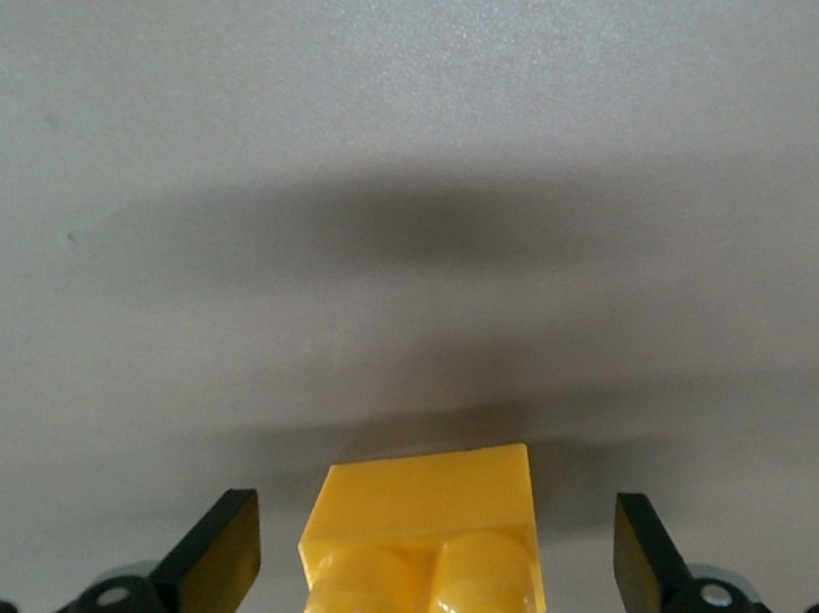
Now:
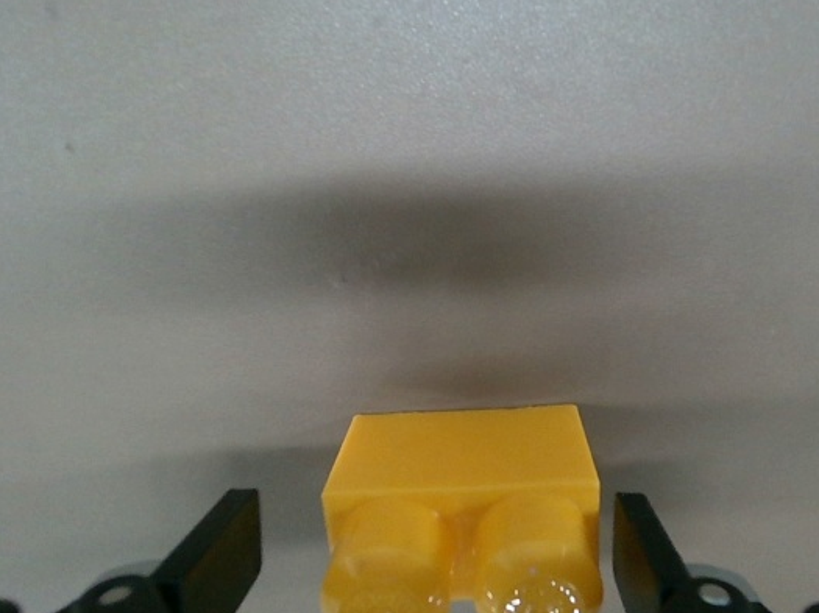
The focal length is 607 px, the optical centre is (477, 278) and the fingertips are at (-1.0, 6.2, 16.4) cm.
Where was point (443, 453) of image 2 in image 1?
[406, 497]
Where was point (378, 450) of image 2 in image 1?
[348, 498]
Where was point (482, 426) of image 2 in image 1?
[442, 469]
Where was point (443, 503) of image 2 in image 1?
[403, 545]
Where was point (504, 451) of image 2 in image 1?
[458, 493]
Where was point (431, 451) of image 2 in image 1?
[395, 496]
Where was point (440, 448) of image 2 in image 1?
[404, 492]
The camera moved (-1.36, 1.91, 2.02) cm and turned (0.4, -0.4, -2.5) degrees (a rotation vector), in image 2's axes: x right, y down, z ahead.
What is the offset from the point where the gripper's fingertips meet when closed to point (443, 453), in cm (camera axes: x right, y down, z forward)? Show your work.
Same point in image 1: (406, 497)
Lens distortion: small
Corrected for the turn = (406, 497) rotated by (-0.4, 0.4, 2.5) degrees = (401, 498)
Parallax in y = 498 − 453 = 45 px
Pixels from centre = 498 − 278 = 220 px
Depth = (focal length × move down − pixels from centre × move ahead) ÷ parallax = (607 × 1.91 − 220 × 2.02) ÷ 45 = (1159.37 − 444.4) ÷ 45 = 714.97 ÷ 45 = 15.9 cm
Right of the camera = (x − centre x) × depth ÷ focal length = (443 − 477) × 15.9 ÷ 607 = -0.9 cm
Down from the camera = (y − centre y) × depth ÷ focal length = (453 − 278) × 15.9 ÷ 607 = 4.6 cm
From the fingertips = (right, down, depth) − fingertips = (-0.9, 4.6, 15.9) − (-1.0, 6.2, 16.4) = (0.1, -1.6, -0.5) cm
Would the fingertips close on that exact spot? maybe
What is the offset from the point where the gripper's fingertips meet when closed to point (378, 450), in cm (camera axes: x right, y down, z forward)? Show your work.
Same point in image 1: (348, 498)
Lens distortion: small
Corrected for the turn = (348, 498) rotated by (-0.4, 0.4, 2.5) degrees = (343, 497)
Parallax in y = 497 − 450 = 47 px
Pixels from centre = 497 − 278 = 219 px
Depth = (focal length × move down − pixels from centre × move ahead) ÷ parallax = (607 × 1.91 − 219 × 2.02) ÷ 47 = (1159.37 − 442.38) ÷ 47 = 716.99 ÷ 47 = 15.3 cm
Right of the camera = (x − centre x) × depth ÷ focal length = (378 − 477) × 15.3 ÷ 607 = -2.5 cm
Down from the camera = (y − centre y) × depth ÷ focal length = (450 − 278) × 15.3 ÷ 607 = 4.3 cm
From the fingertips = (right, down, depth) − fingertips = (-2.5, 4.3, 15.3) − (-1.0, 6.2, 16.4) = (-1.5, -1.9, -1.1) cm
Would the fingertips close on that exact spot? no
